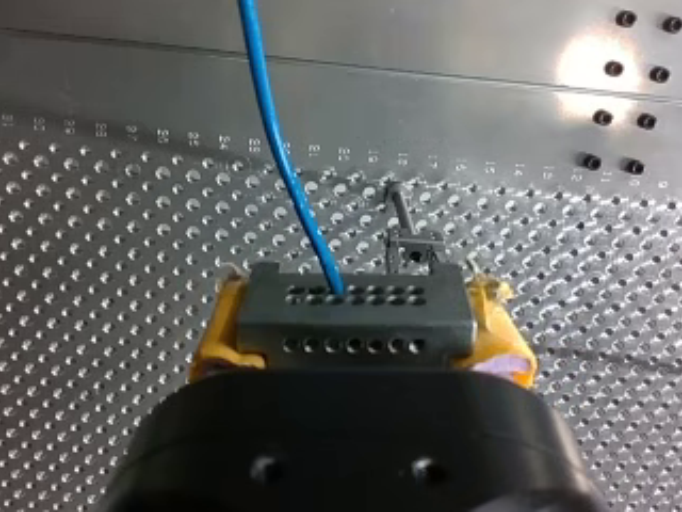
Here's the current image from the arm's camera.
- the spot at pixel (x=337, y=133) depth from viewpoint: 16.8 inches.
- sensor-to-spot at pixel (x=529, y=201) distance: 17.5 inches.
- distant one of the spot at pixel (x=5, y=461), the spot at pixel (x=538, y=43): The spot at pixel (x=5, y=461).
